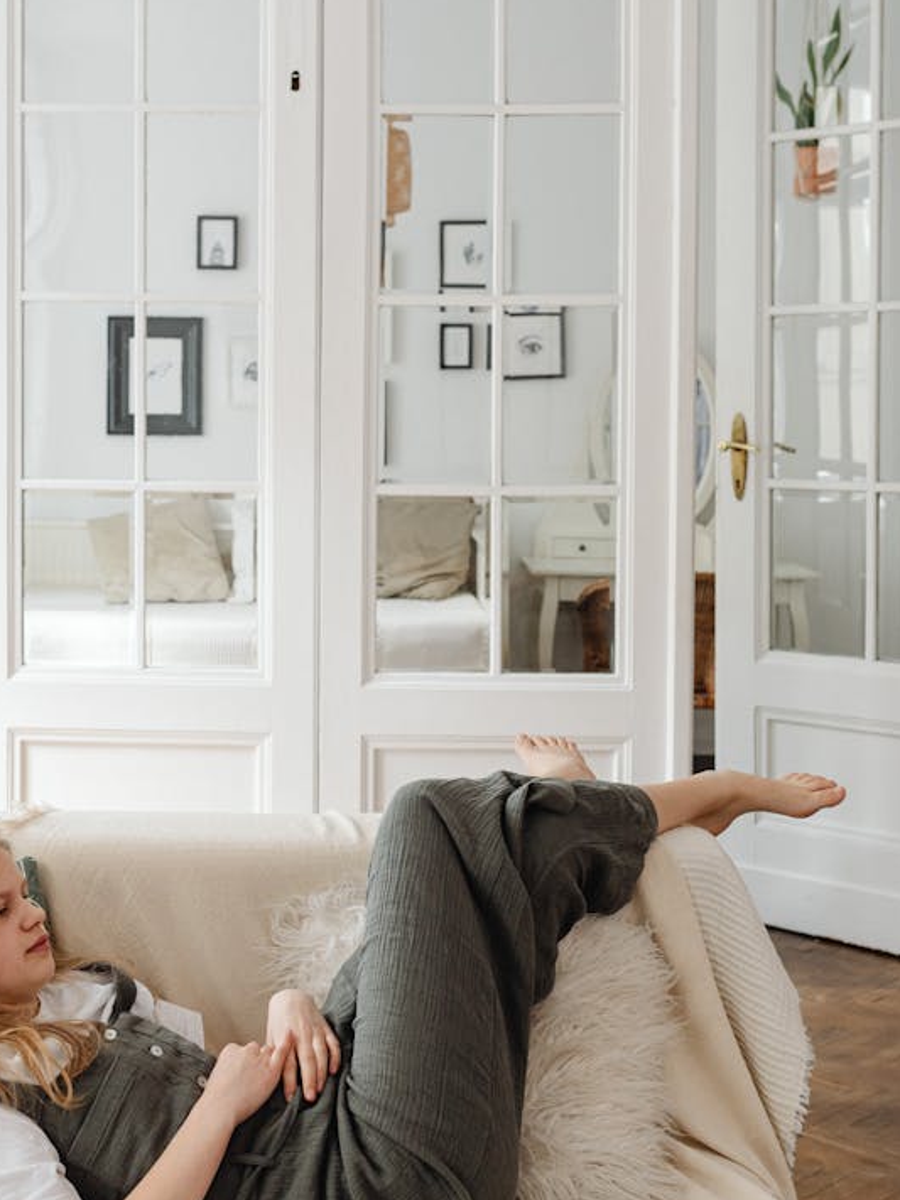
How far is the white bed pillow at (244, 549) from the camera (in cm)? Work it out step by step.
Edge pixels: (244, 496), (243, 604)
True size: about 21.9 cm
Apparent size = sqrt((244 - 243)^2 + (604 - 496)^2) = 108 px
Focal length: about 1750 px
Distance from the camera = focal length * true size / apparent size = 1750 * 21.9 / 108 = 354.9 cm
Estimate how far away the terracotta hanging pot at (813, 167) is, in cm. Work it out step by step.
Edge pixels: (816, 141), (816, 200)
True size: about 14.1 cm
Apparent size = 200 - 141 = 59 px
Distance from the camera = focal length * true size / apparent size = 1750 * 14.1 / 59 = 418.2 cm
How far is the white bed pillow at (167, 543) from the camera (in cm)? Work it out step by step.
Edge pixels: (92, 551), (222, 552)
True size: about 26.6 cm
Apparent size = sqrt((222 - 92)^2 + (552 - 551)^2) = 130 px
Distance from the camera = focal length * true size / apparent size = 1750 * 26.6 / 130 = 358.1 cm
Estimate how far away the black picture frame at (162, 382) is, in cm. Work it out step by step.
Edge pixels: (154, 316), (154, 436)
True size: about 24.4 cm
Apparent size = 436 - 316 = 120 px
Distance from the camera = focal length * true size / apparent size = 1750 * 24.4 / 120 = 355.8 cm
